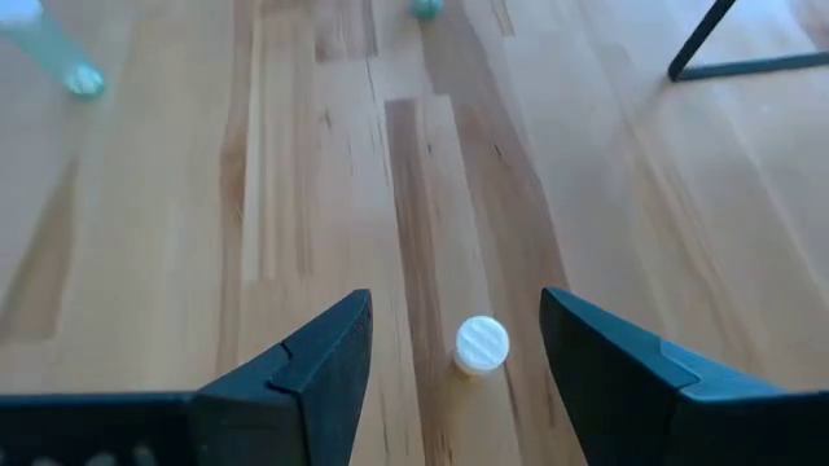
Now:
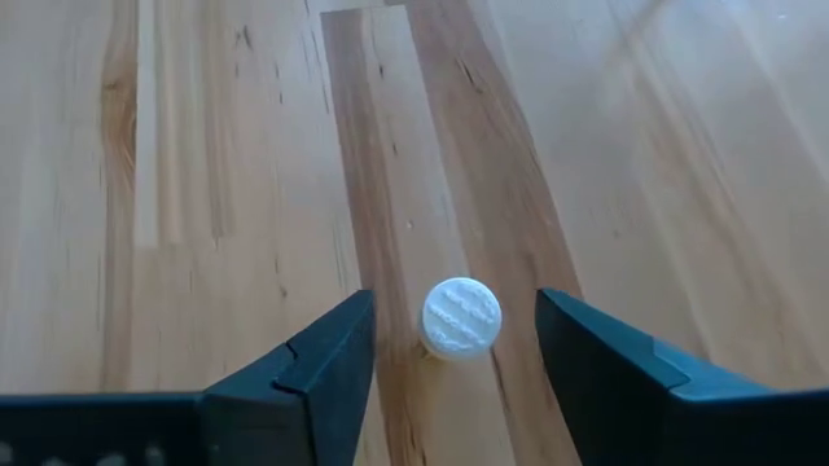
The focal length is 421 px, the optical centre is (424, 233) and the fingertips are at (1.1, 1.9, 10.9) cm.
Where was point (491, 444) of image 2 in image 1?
[504, 447]
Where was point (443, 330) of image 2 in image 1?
[470, 352]
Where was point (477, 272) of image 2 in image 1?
[498, 313]
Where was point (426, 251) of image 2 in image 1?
[459, 294]
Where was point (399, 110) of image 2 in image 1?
[443, 182]
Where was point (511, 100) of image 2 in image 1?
[532, 174]
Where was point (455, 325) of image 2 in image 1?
[478, 349]
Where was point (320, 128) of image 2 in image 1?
[381, 195]
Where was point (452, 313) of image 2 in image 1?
[477, 341]
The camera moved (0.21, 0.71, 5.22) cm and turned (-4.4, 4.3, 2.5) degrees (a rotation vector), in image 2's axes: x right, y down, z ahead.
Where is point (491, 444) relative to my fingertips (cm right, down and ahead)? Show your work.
In image 1: (504, 447)
Lens distortion: small
Corrected for the turn = (504, 447) rotated by (4.4, -4.3, -2.5) degrees = (478, 403)
Shift in y = 403 - 444 = -41 px
Pixels from centre = 403 - 233 = 170 px
Depth = (focal length * move down - pixels from centre * move ahead) / shift = (421 * 0.71 - 170 * 5.22) / (-41) = (298.91 - 887.4) / (-41) = -588.49 / (-41) = 14.4 cm
Right of the camera = (x - centre x) * depth / focal length = (491 - 424) * 14.4 / 421 = 2.3 cm
Down from the camera = (y - centre y) * depth / focal length = (444 - 233) * 14.4 / 421 = 7.2 cm
Offset = (right, down, depth) - fingertips = (2.3, 7.2, 14.4) - (1.1, 1.9, 10.9) = (1.2, 5.3, 3.5) cm
Between the fingers? no
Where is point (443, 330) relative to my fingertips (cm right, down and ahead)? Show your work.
In image 1: (470, 352)
Lens distortion: small
Corrected for the turn = (470, 352) rotated by (4.4, -4.3, -2.5) degrees = (442, 316)
Shift in y = 316 - 330 = -14 px
Pixels from centre = 316 - 233 = 83 px
Depth = (focal length * move down - pixels from centre * move ahead) / shift = (421 * 0.71 - 83 * 5.22) / (-14) = (298.91 - 433.26) / (-14) = -134.35 / (-14) = 9.6 cm
Right of the camera = (x - centre x) * depth / focal length = (443 - 424) * 9.6 / 421 = 0.4 cm
Down from the camera = (y - centre y) * depth / focal length = (330 - 233) * 9.6 / 421 = 2.2 cm
Offset = (right, down, depth) - fingertips = (0.4, 2.2, 9.6) - (1.1, 1.9, 10.9) = (-0.7, 0.3, -1.3) cm
Between the fingers? yes
